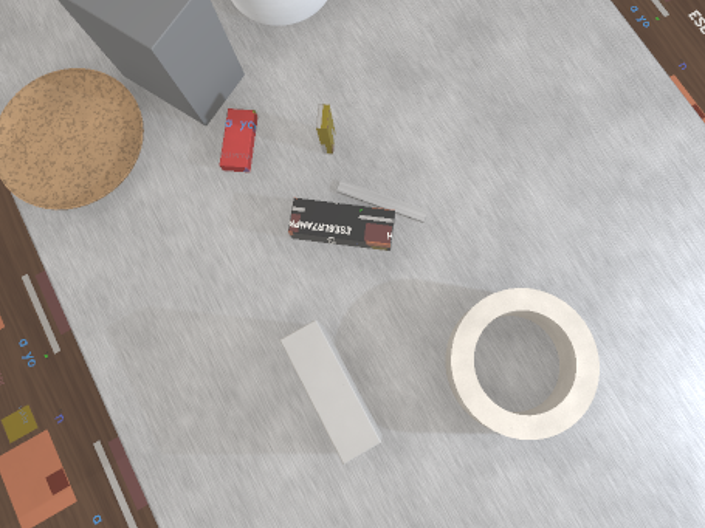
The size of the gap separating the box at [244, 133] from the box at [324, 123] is 62 mm.
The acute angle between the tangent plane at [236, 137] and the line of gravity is 90 deg.
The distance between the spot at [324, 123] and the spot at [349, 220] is 82 mm.
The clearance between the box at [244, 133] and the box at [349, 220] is 53 mm.
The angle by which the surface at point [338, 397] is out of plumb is 90 deg.
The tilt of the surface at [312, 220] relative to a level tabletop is 0 deg.
